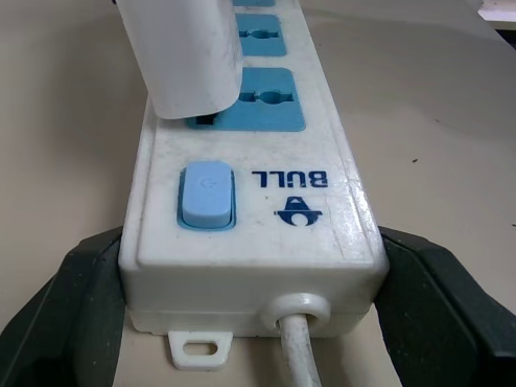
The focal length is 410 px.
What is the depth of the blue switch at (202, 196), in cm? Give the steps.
Real size ≈ 1.2 cm
Endpoints: (179, 196), (235, 196)
Size in the image = 235 - 179 = 56 px
Depth = focal length × real size / size in the image = 410 × 1.2 / 56 = 8.8 cm
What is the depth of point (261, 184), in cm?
9.8
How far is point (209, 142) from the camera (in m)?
0.108
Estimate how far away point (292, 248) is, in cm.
8.6
